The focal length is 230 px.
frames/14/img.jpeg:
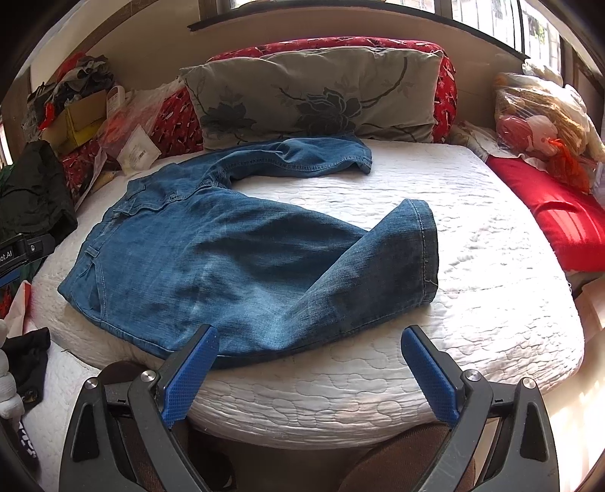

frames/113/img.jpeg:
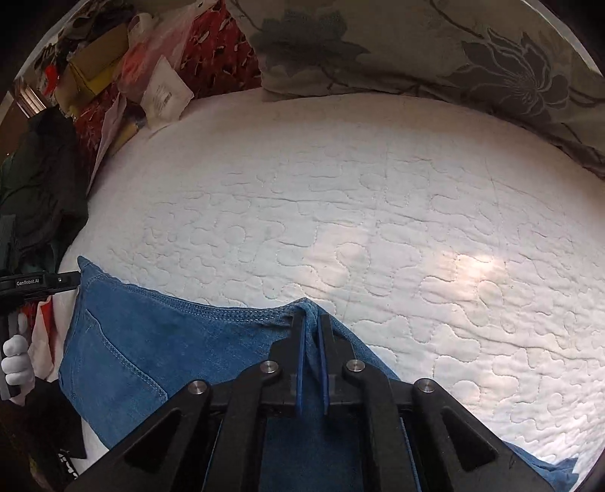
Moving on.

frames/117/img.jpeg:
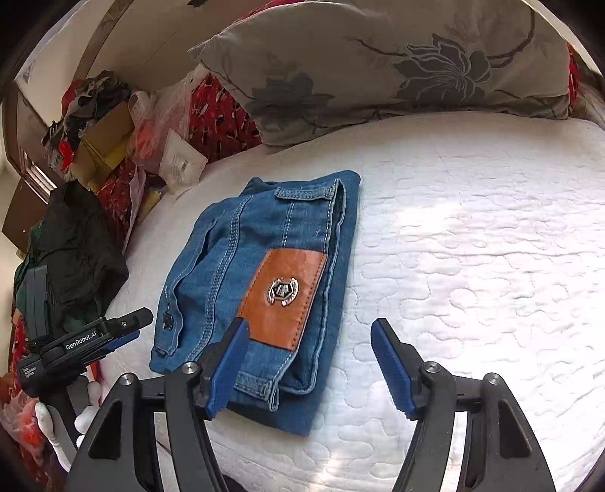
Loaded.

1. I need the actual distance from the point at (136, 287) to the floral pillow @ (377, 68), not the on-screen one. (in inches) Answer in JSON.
{"estimate_in": 23.4}
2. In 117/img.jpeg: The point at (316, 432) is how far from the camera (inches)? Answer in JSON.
{"estimate_in": 5.7}
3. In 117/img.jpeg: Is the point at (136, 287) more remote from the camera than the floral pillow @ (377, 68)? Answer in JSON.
{"estimate": true}
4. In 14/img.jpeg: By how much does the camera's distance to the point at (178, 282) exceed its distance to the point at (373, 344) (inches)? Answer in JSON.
{"estimate_in": 1.4}
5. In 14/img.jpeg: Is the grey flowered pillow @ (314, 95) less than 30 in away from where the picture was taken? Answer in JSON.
{"estimate": true}
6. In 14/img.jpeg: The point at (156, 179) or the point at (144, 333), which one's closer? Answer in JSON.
{"estimate": "point at (144, 333)"}
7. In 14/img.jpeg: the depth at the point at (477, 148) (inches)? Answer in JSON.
{"estimate_in": 22.9}
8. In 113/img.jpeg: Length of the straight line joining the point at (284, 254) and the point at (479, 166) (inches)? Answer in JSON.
{"estimate_in": 7.4}
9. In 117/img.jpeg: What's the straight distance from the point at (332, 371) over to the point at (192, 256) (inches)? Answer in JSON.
{"estimate_in": 7.1}
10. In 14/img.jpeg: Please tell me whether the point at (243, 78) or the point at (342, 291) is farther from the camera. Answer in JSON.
{"estimate": "point at (243, 78)"}
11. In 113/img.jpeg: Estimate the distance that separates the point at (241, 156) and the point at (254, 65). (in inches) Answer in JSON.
{"estimate_in": 10.9}
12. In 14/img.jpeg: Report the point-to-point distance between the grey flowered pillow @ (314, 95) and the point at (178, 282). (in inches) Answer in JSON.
{"estimate_in": 19.2}
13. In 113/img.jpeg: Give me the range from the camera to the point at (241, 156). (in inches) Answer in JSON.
{"estimate_in": 8.8}
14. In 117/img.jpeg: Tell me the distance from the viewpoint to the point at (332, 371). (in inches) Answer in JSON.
{"estimate_in": 6.4}
